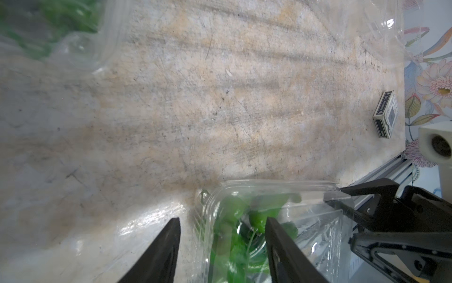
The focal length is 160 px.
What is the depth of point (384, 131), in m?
0.37
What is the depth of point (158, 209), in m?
0.14
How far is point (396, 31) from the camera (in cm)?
43.3
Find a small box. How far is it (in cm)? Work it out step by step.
Pixel: (386, 113)
Endpoints: (379, 135), (393, 91)
Apparent size = √((393 − 379)² + (135 − 91)²) = 46 px
Actual size ≈ 10.4 cm
Distance = focal length × actual size / apparent size = 160 × 10.4 / 46 = 36.2 cm
